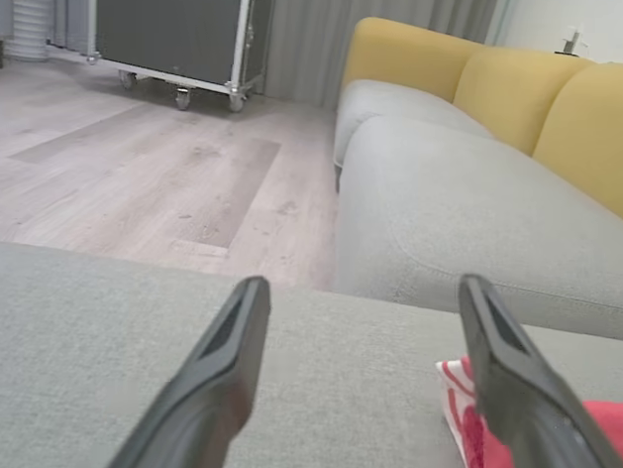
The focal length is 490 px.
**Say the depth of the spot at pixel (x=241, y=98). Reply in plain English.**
From the viewpoint of this photo, the spot at pixel (x=241, y=98) is 2.69 metres away.

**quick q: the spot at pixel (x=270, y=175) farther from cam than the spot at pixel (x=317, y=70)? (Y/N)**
N.

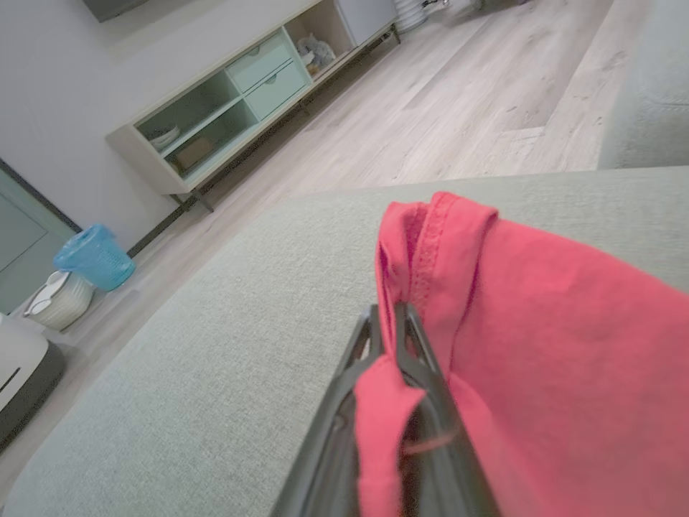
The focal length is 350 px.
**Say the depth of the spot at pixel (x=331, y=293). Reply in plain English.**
From the viewpoint of this photo, the spot at pixel (x=331, y=293) is 0.27 metres away.

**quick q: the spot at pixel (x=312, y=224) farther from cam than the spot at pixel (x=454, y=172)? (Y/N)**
N.

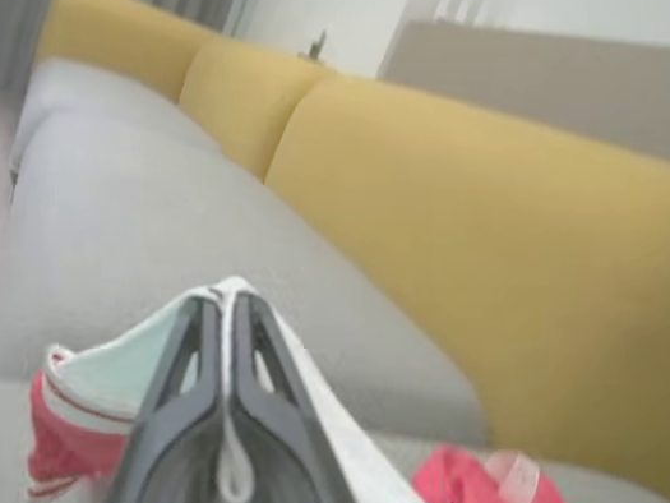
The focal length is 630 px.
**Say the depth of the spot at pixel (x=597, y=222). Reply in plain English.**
From the viewpoint of this photo, the spot at pixel (x=597, y=222) is 0.82 metres away.

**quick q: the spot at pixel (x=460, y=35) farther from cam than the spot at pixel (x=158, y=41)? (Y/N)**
N.

